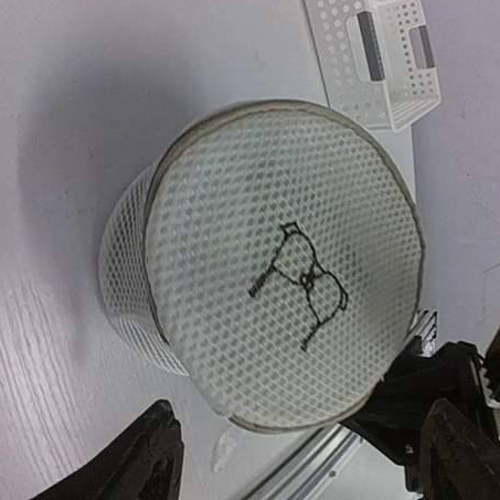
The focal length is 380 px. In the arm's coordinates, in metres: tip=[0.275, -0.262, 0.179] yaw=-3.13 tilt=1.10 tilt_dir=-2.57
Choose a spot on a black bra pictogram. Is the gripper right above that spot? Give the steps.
Black bra pictogram: at (295, 262)
Going straight down, the gripper lands at: (52, 326)
Offset right in the picture ≈ 0.056 m
Offset up in the picture ≈ 0.042 m
Picture right, in the arm's axes = (cos(yaw), sin(yaw)) = (cos(-3.13), sin(-3.13)) = (-1.000, -0.012)
Picture up, in the arm's axes = (-sin(yaw), cos(yaw)) = (0.012, -1.000)
Move = offset right * picture right + offset up * picture up = 0.056 * (-1.000, -0.012) + 0.042 * (0.012, -1.000) = (-0.055, -0.043) m
Goal = tip + move = (0.275, -0.262) + (-0.055, -0.043) = (0.220, -0.305) m
Distance to move = sqrt((-0.055)^2 + (-0.043)^2) = 0.070 m
Lined up (within 0.02 m)? 0.070 >= 0.02, so no
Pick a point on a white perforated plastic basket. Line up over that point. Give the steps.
White perforated plastic basket: at (365, 17)
Going straight down, the gripper lands at: (52, 326)
Offset right in the picture ≈ 0.251 m
Offset up in the picture ≈ 0.297 m
Picture right, in the arm's axes = (cos(yaw), sin(yaw)) = (cos(-3.13), sin(-3.13)) = (-1.000, -0.012)
Picture up, in the arm's axes = (-sin(yaw), cos(yaw)) = (0.012, -1.000)
Move = offset right * picture right + offset up * picture up = 0.251 * (-1.000, -0.012) + 0.297 * (0.012, -1.000) = (-0.247, -0.300) m
Goal = tip + move = (0.275, -0.262) + (-0.247, -0.300) = (0.028, -0.562) m
Distance to move = sqrt((-0.247)^2 + (-0.300)^2) = 0.389 m
Lined up before moving (within 0.02 m)? 0.389 >= 0.02, so no
